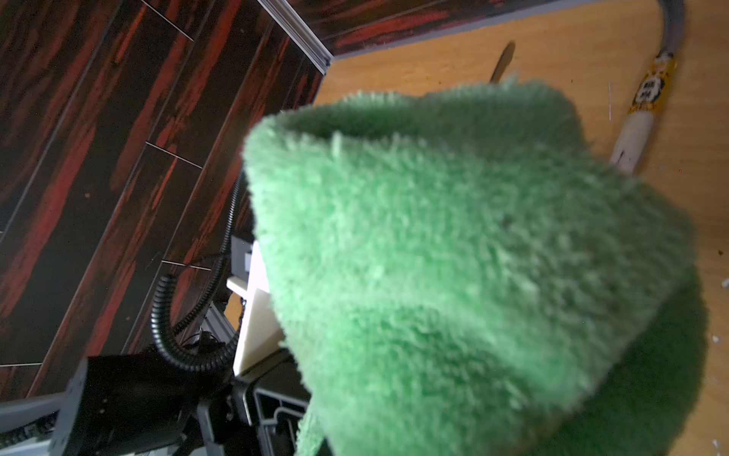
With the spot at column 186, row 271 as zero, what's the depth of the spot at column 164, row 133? -10.2 centimetres
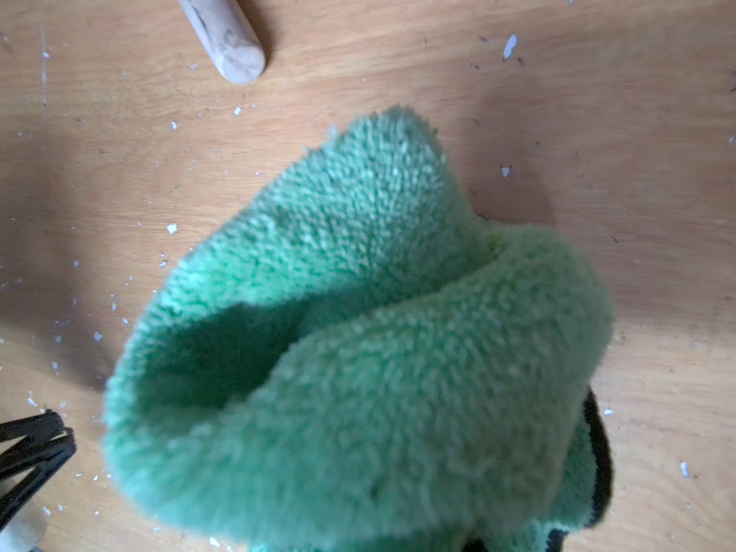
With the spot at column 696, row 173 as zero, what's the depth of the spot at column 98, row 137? 11.9 centimetres
